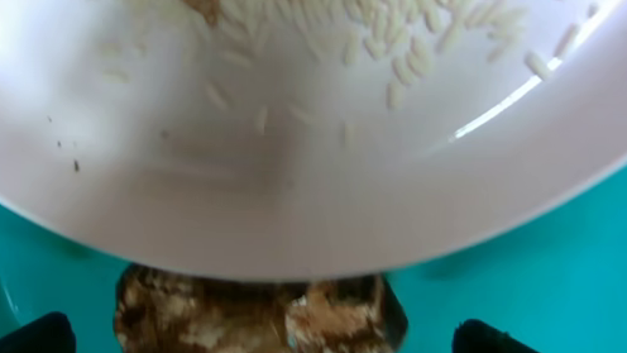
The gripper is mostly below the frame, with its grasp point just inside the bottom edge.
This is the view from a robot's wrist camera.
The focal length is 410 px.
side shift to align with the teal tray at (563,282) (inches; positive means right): 3
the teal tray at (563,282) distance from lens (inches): 4
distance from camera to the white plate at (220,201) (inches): 4
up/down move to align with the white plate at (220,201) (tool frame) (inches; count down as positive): -1
